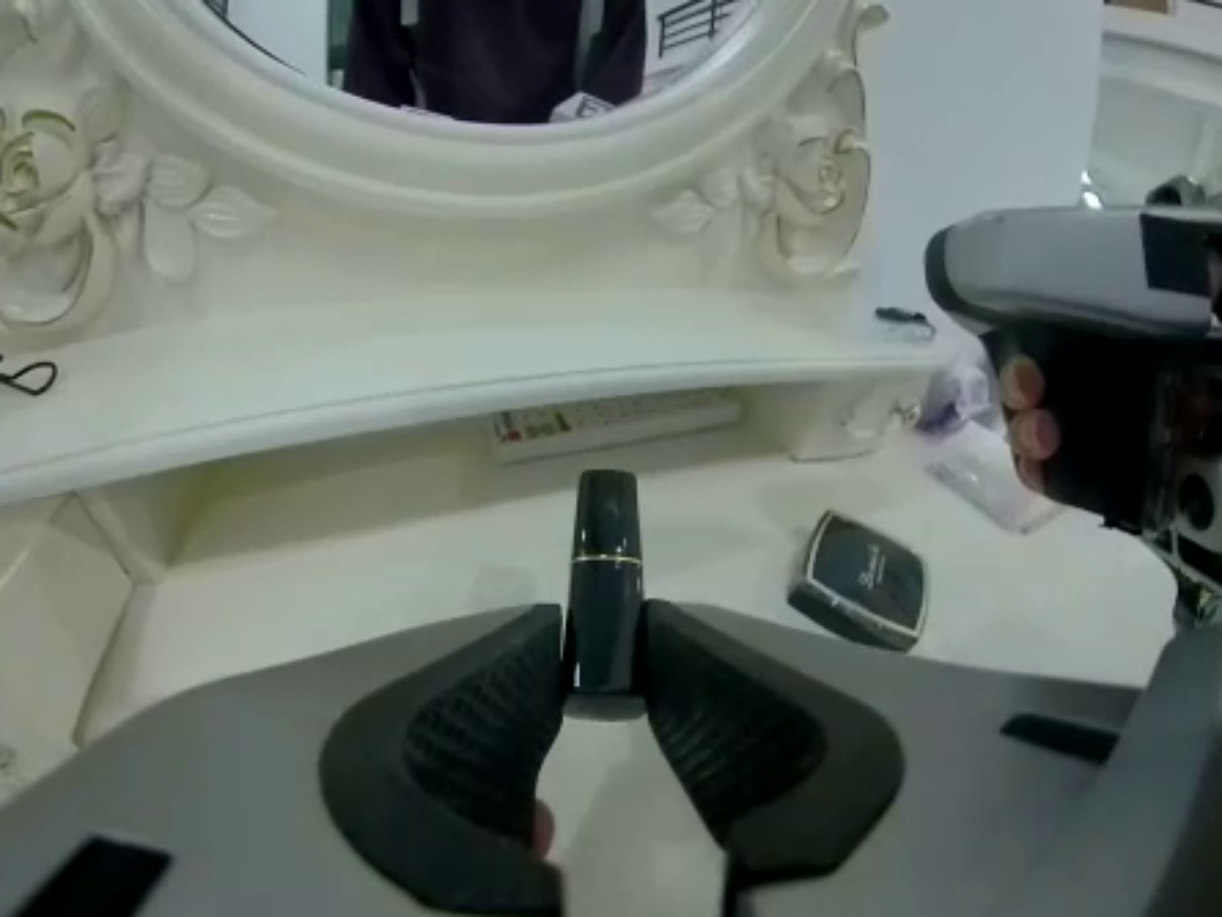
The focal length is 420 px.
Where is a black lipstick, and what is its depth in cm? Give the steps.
Pixel: (605, 572)
Opposite edges: (569, 593), (641, 593)
Apparent span = 641 - 569 = 72 px
True span ≈ 1.9 cm
Distance = focal length · true span / apparent span = 420 · 1.9 / 72 = 11.1 cm
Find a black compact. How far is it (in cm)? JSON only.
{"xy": [858, 577], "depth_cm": 17.3}
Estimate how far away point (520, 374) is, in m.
0.161
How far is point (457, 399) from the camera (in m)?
0.148
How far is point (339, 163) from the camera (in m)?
0.167
